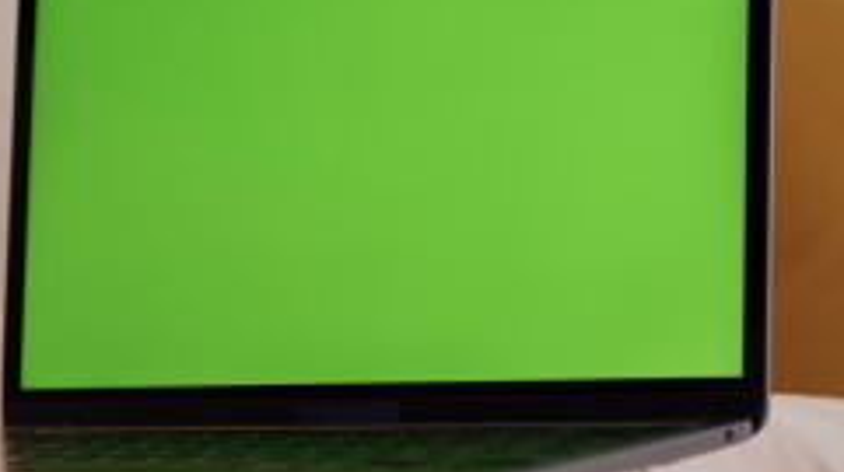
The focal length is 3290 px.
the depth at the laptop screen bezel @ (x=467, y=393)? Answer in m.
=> 1.097 m
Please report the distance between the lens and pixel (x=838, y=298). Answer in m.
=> 1.736 m
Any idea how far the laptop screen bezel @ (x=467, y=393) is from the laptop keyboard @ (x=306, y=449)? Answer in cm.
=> 9.1 cm
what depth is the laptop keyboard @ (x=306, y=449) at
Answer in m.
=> 1.027 m
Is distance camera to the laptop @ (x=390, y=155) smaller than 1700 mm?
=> yes
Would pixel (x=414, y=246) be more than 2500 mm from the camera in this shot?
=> no
